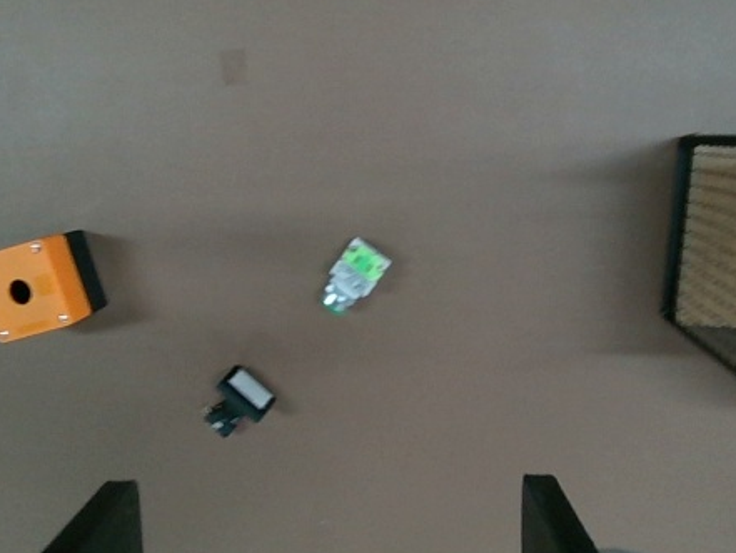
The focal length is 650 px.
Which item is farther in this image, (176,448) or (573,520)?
(176,448)

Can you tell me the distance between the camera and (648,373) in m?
0.573

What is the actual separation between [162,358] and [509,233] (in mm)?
344

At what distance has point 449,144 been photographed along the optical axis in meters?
0.547

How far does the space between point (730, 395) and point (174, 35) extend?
1.903ft

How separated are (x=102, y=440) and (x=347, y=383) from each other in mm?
255

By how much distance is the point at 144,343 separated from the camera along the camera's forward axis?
2.028 feet

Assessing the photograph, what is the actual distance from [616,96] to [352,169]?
0.229m

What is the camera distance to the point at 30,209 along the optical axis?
0.601m

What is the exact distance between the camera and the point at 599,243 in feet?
1.814

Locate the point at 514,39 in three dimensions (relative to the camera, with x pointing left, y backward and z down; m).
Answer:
(-0.121, -0.523, -0.196)

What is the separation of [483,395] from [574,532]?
478mm

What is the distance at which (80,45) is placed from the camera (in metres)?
0.561

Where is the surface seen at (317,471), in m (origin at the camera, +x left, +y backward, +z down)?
(0.048, -0.629, 0.187)

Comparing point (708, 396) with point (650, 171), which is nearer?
point (650, 171)

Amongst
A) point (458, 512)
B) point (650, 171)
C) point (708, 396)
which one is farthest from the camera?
point (458, 512)

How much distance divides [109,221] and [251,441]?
0.809 ft

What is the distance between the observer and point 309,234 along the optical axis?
0.578 meters

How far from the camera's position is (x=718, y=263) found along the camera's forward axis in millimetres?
516

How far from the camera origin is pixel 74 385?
2.088 ft

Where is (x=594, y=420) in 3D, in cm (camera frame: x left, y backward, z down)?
(-20.6, -58.8, 13.0)

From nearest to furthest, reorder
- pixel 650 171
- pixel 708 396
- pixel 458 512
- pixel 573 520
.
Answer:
pixel 573 520 → pixel 650 171 → pixel 708 396 → pixel 458 512

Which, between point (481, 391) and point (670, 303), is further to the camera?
point (481, 391)
